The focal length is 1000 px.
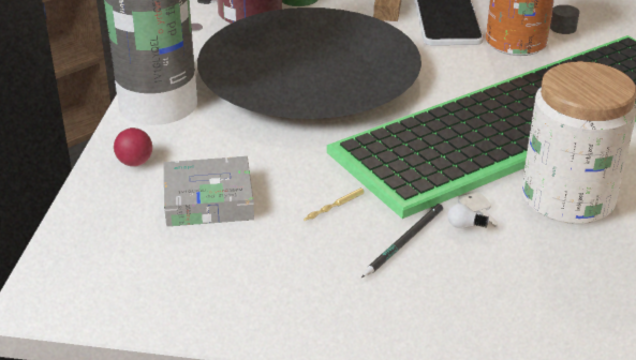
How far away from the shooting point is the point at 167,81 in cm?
105.6

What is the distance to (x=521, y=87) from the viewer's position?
3.672 feet

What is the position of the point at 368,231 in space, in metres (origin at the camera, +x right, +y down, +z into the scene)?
(0.047, 0.049, 0.938)

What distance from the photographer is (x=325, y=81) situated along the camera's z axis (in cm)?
115.0

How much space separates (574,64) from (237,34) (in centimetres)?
44.4

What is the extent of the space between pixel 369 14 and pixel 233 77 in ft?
0.79

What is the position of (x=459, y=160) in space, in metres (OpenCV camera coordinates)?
(0.141, -0.020, 1.003)

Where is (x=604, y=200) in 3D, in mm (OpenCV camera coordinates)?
(264, 19, 933)

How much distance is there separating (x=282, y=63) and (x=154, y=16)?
8.50 inches

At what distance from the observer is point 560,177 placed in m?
0.92

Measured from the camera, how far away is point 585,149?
0.89 m

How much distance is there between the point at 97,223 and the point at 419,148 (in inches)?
12.99

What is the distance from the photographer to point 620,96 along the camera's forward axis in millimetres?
885

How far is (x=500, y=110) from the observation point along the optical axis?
1076mm

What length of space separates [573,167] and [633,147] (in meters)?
0.18

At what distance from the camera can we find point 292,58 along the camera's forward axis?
3.916ft

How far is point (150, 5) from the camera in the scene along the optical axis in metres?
1.00
